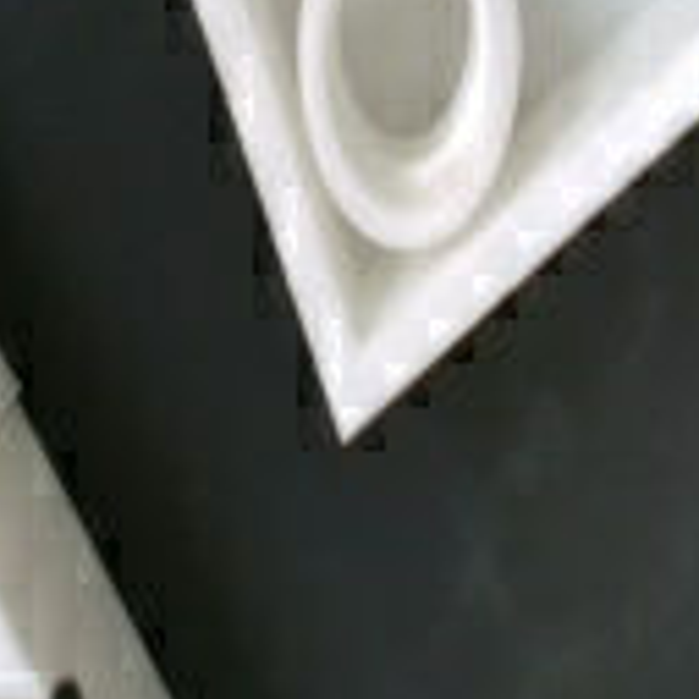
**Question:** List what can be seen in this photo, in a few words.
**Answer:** white raised-edge piece with an oval ring, pale grey part at lower left

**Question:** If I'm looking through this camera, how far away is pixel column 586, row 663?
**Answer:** ~17.3 cm

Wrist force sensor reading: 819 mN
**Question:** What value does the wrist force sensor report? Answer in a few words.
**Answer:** 819 mN

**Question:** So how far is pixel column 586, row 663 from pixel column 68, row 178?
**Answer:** ~11.2 cm

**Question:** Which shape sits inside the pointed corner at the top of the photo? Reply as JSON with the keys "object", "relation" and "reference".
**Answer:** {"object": "white oval ring", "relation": "in", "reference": "white pointed-corner piece"}

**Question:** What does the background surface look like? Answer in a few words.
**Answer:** a plain, dark grey surface

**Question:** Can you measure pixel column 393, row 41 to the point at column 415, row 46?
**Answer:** ~0.4 cm

